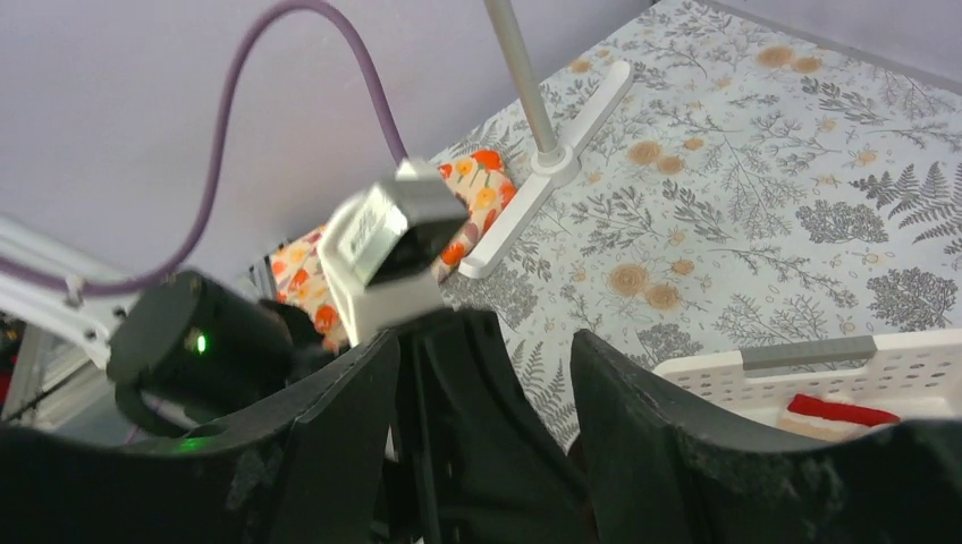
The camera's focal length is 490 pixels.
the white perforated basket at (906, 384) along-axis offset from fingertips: 8.1 centimeters
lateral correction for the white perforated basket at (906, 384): 30.0 centimeters to the right
